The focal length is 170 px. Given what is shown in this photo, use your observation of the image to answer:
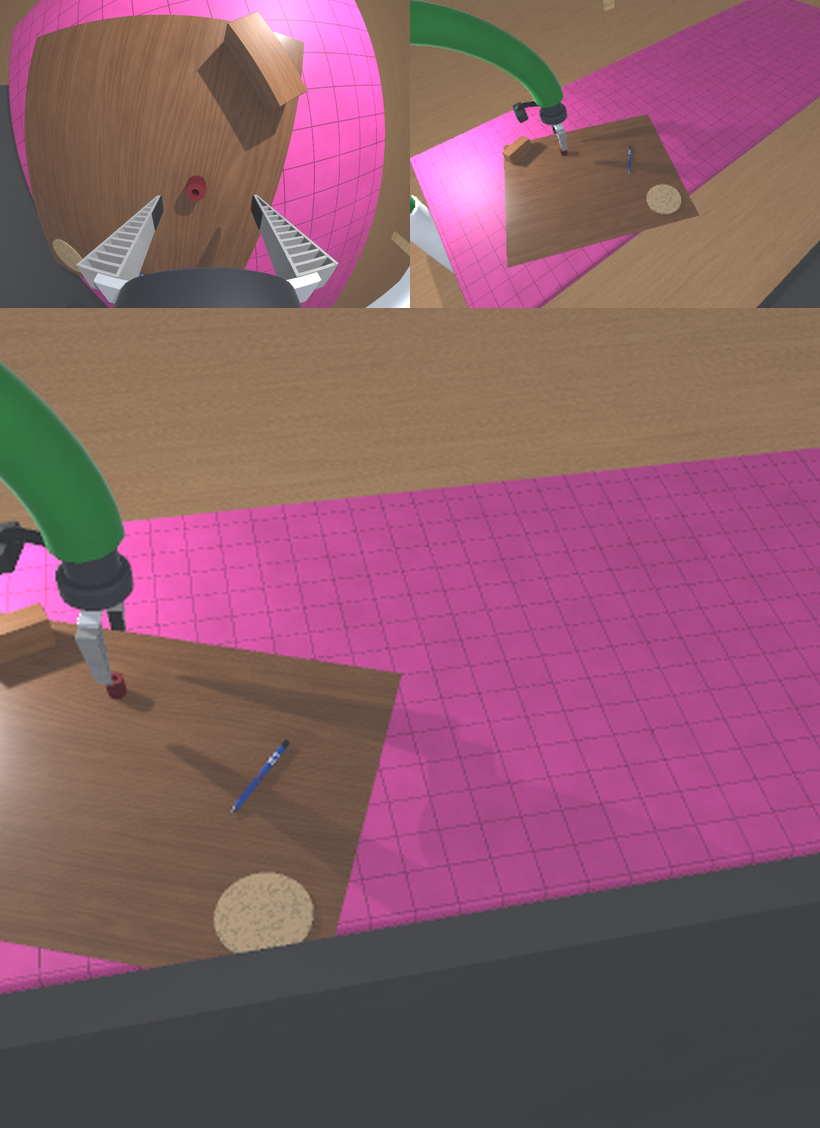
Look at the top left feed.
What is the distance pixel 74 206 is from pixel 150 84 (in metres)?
0.220

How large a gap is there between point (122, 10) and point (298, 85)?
0.220m

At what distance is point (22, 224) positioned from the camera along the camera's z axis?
325 millimetres

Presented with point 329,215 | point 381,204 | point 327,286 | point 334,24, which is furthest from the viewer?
point 381,204

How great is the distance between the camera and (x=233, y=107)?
0.568 ft

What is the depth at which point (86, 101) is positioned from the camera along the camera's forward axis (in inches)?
6.88

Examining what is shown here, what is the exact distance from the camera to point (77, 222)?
0.219 metres

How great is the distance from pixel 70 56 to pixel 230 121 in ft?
0.761

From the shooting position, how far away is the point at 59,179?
202 mm

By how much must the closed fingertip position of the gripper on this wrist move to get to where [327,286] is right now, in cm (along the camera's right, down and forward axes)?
(28.5, 26.6, 10.2)

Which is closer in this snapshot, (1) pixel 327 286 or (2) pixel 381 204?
(1) pixel 327 286

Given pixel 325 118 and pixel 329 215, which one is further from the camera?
pixel 329 215

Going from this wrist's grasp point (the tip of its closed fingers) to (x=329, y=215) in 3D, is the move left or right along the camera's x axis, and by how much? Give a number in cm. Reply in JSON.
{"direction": "right", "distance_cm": 18.3}

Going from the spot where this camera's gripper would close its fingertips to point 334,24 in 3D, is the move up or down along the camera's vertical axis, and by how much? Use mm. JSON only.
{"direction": "up", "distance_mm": 217}

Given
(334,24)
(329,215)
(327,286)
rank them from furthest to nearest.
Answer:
1. (327,286)
2. (329,215)
3. (334,24)

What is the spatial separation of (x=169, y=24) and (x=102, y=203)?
24.2 centimetres

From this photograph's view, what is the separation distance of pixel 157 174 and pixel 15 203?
62.5 centimetres

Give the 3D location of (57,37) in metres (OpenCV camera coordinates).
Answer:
(-0.223, -0.177, 0.151)

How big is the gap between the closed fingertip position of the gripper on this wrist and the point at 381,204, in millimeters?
1801

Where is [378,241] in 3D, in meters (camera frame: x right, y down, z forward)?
(1.894, 0.956, 1.037)

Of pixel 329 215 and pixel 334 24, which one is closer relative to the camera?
pixel 334 24

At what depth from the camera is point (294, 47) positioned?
0.153 m

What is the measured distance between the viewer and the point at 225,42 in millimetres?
154

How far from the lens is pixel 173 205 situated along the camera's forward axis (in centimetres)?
20.1

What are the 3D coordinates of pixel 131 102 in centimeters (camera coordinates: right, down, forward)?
(-8.2, -5.7, 17.5)

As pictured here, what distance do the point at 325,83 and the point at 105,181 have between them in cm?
30.0

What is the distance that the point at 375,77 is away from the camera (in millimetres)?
151
